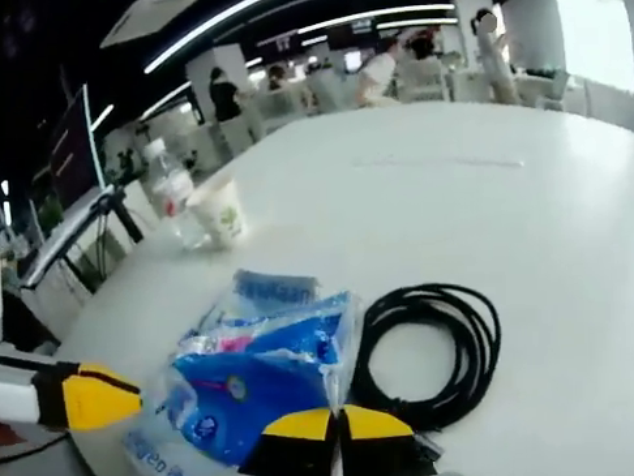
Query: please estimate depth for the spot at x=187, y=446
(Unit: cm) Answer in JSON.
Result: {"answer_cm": 13.8}
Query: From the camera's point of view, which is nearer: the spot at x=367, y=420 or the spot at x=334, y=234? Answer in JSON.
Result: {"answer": "spot at x=367, y=420"}
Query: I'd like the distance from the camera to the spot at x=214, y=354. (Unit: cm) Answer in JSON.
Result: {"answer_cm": 14.1}
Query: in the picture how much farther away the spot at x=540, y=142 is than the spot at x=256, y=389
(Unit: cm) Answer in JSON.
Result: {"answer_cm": 28.4}
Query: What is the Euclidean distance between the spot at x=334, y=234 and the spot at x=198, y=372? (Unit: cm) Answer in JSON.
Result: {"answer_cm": 21.7}
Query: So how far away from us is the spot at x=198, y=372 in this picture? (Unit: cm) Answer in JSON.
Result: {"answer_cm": 13.9}
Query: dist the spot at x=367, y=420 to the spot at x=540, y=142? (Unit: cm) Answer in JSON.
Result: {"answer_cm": 61.5}
